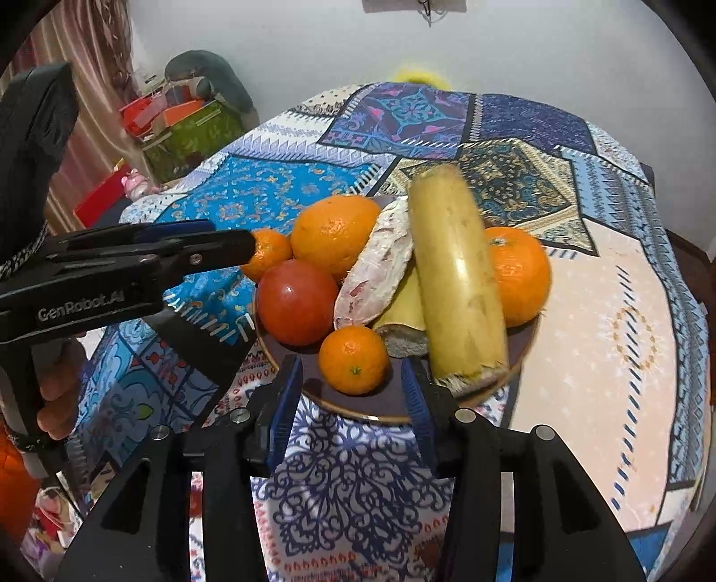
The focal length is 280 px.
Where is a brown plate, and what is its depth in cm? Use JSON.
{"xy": [384, 405], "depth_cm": 12.9}
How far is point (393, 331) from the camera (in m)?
0.141
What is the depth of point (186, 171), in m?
1.155
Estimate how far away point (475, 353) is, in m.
0.100
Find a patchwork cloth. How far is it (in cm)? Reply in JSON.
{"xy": [326, 492], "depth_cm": 12.1}
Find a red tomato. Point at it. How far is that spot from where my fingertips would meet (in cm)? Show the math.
Where the fingertips would meet: at (352, 373), depth ≈ 12.9 cm
Red tomato: at (296, 296), depth ≈ 14.2 cm
Forward = object depth - fingertip depth = 14.2 - 12.9 = 1.3 cm
Right of the fingertips ≈ -2.9 cm
Down from the fingertips ≈ -3.7 cm
Distance = √(forward² + right² + down²) = √(1.3² + (-2.9)² + (-3.7)²) = 4.9 cm
